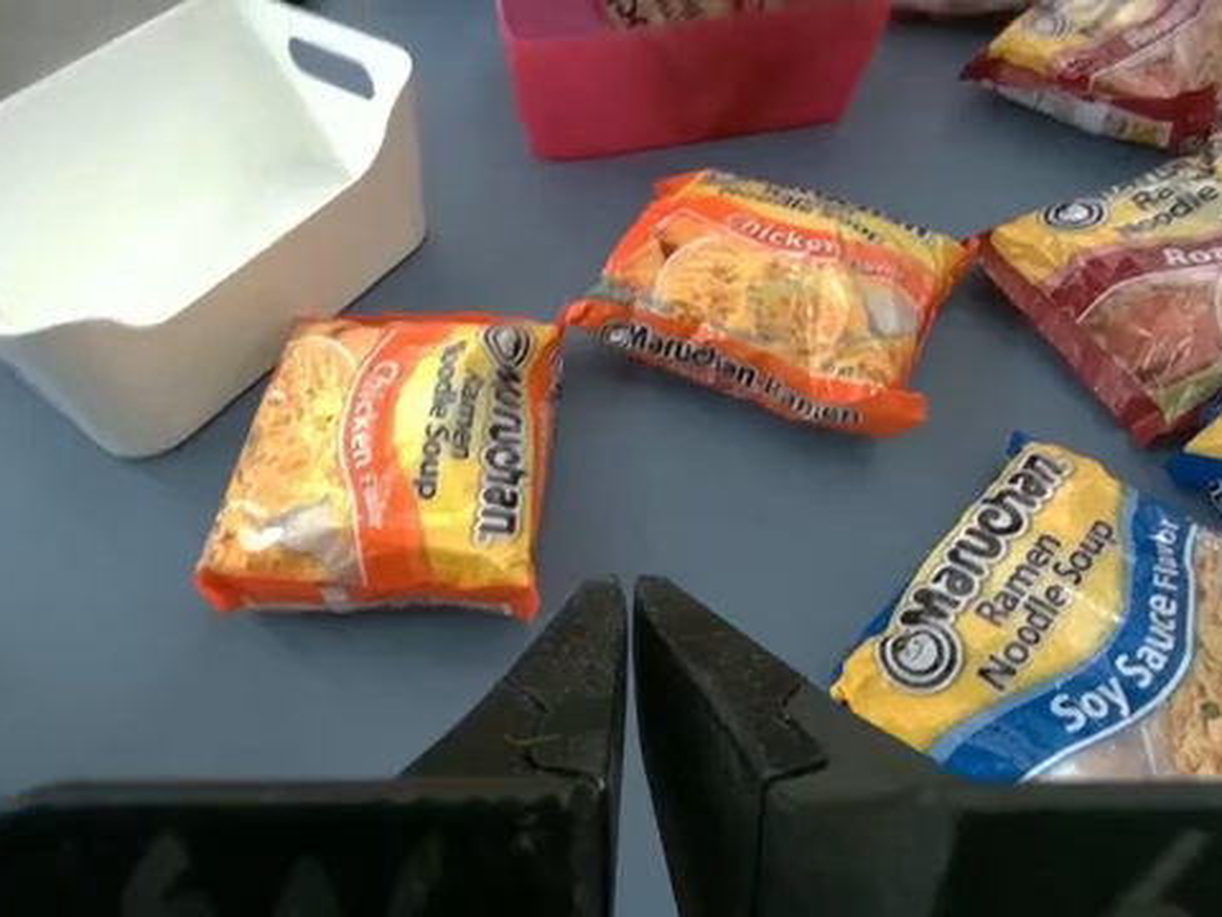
(1) How far should the jaws open to grab the orange packet at (388, 469)?
a) 10.7 centimetres b) 15.9 centimetres
Solution: a)
(2) Say the depth of the white bin at (138, 189).
a) 20.5 centimetres b) 38.3 centimetres
Solution: b)
